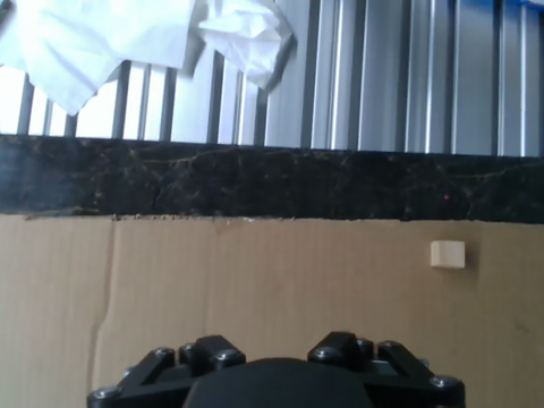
What is the distance between the camera and the point at (x=302, y=238)? I need it in centimeters. 41.4 cm
Please tell me the depth of the point at (x=264, y=116) as seen from the camera. I need it in centimeters. 43.5 cm
Report the depth value at the point at (x=356, y=103). I need it in centimeters. 43.5 cm
Distance between the point at (x=538, y=358) and the point at (x=411, y=169) please
I need it in centimeters. 17.8 cm
What depth would a depth sensor at the camera report for the point at (x=422, y=152)? I need it in centimeters. 42.8 cm
